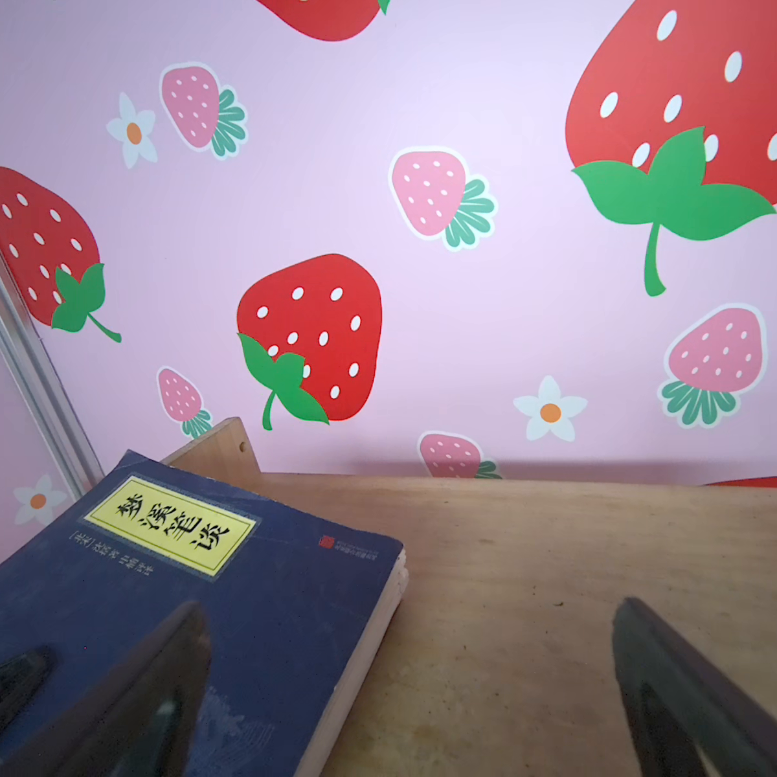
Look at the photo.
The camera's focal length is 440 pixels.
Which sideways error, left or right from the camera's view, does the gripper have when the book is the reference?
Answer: Right.
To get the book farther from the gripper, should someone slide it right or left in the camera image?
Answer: Left.
